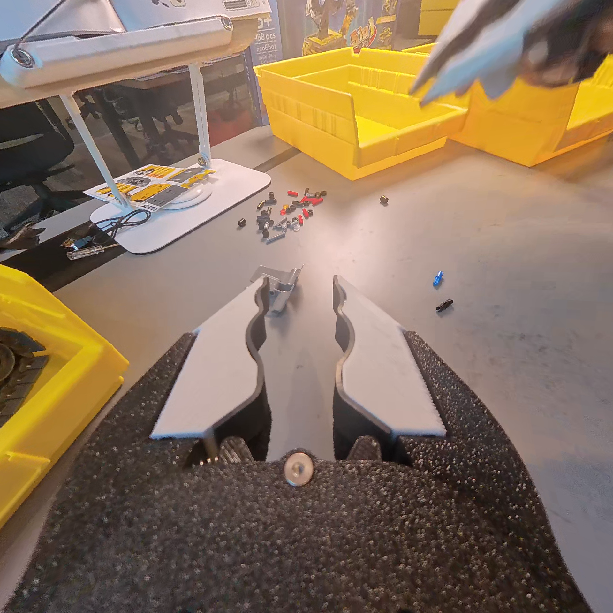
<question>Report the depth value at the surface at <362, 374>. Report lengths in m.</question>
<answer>Depth: 0.078 metres.</answer>
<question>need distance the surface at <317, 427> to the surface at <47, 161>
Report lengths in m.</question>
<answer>My estimate is 1.986 metres.</answer>
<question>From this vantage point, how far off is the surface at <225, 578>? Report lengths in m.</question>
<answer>0.039 metres from the camera.</answer>
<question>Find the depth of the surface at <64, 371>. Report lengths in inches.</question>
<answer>Looks like 5.9 inches.</answer>
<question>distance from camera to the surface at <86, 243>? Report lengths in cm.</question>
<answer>Its depth is about 31.8 centimetres.</answer>
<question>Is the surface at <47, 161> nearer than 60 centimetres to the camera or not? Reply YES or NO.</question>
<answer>NO.</answer>
